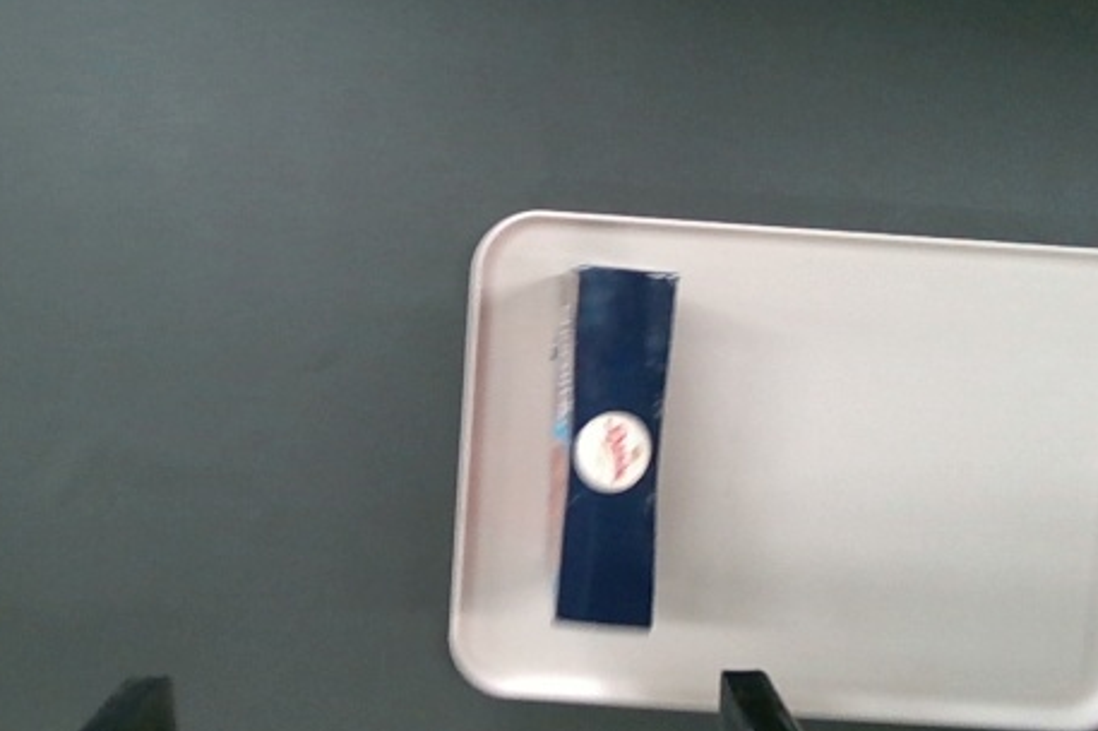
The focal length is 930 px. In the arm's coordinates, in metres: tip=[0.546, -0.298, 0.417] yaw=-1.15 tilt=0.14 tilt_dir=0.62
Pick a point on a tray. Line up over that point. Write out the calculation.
Tray: at (911, 484)
Spot straight below the gripper: (499, 458)
Offset right in the image ≈ 0.215 m
Offset up in the image ≈ -0.016 m
Image right, in the arm's axes = (cos(yaw), sin(yaw)) = (cos(-1.15), sin(-1.15)) = (0.408, -0.913)
Image up, in the arm's axes = (-sin(yaw), cos(yaw)) = (0.913, 0.408)
Move = offset right * image right + offset up * image up = 0.215 * (0.408, -0.913) + (-0.016) * (0.913, 0.408) = (0.073, -0.203) m
Target = tip + move = (0.546, -0.298) + (0.073, -0.203) = (0.619, -0.501) m
Length of the move = sqrt(0.073^2 + (-0.203)^2) = 0.216 m
Lined up before moving (within 0.02 m)? 0.216 >= 0.02, so no
